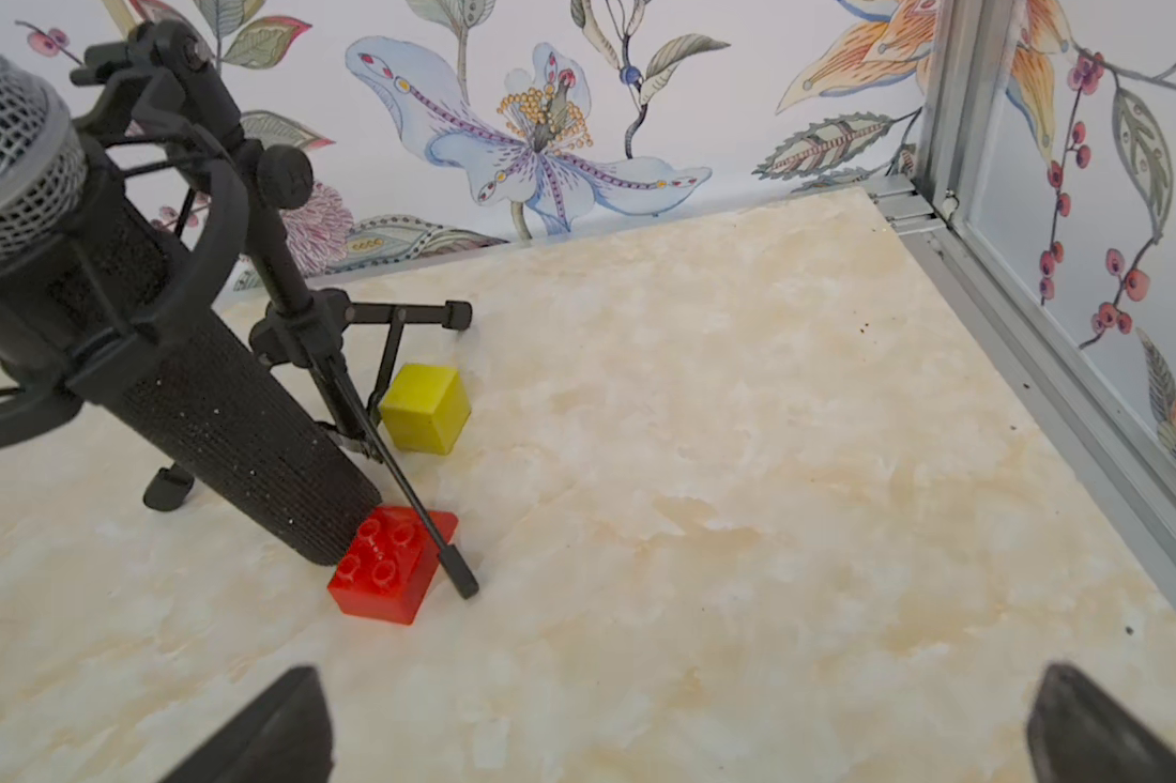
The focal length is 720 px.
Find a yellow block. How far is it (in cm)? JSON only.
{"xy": [427, 408], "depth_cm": 34.1}
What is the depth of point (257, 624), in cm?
29.8
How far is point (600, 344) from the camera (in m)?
0.41
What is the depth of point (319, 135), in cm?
45.3
